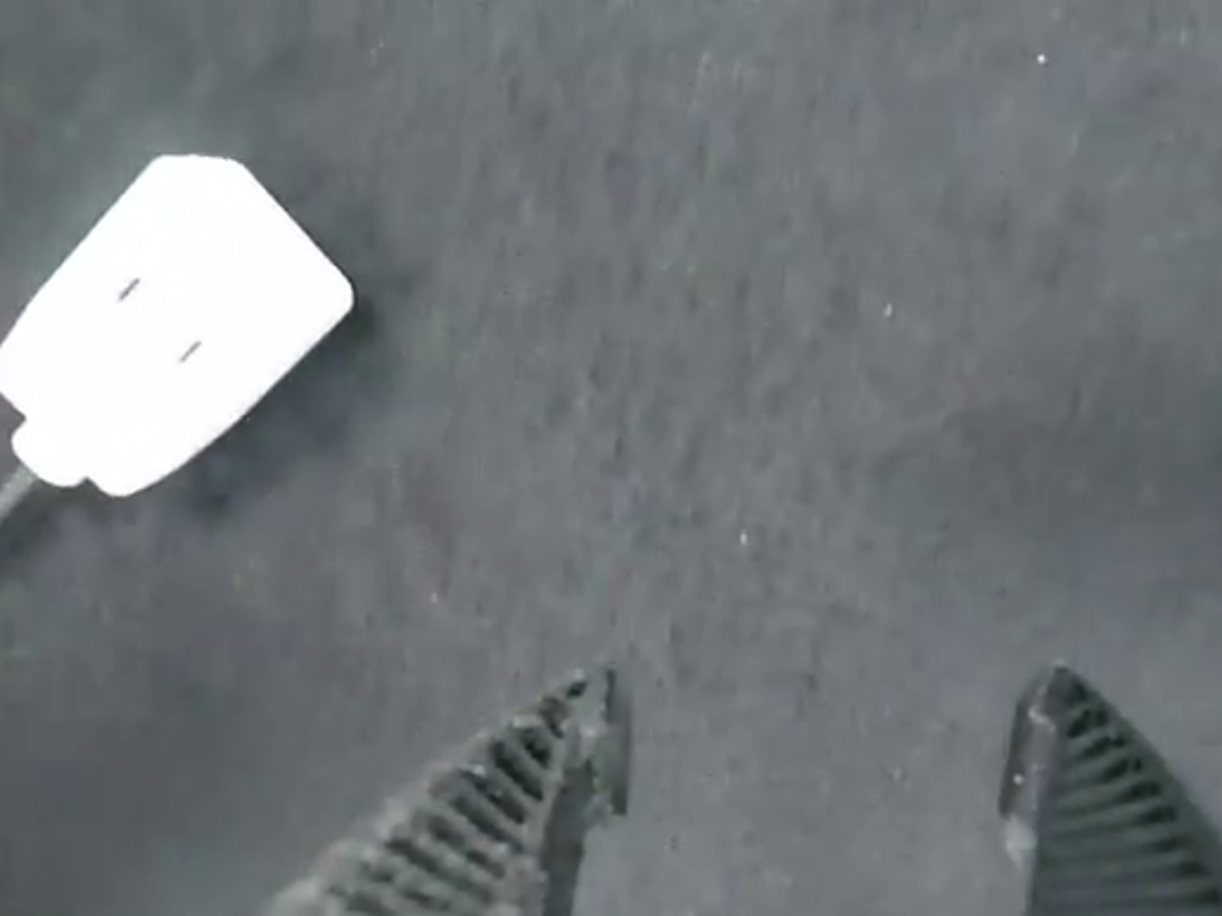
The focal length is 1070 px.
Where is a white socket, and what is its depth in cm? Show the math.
Position in the image: (172, 323)
Opposite edges: (23, 464), (281, 206)
Size in pixels = sqrt((281 - 23)^2 + (464 - 206)^2) = 365 px
Physical size ≈ 5.7 cm
Distance = focal length * physical size / size in pixels = 1070 * 5.7 / 365 = 16.7 cm
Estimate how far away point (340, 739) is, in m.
0.197
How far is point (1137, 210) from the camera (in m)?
0.169
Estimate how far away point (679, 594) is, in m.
0.188
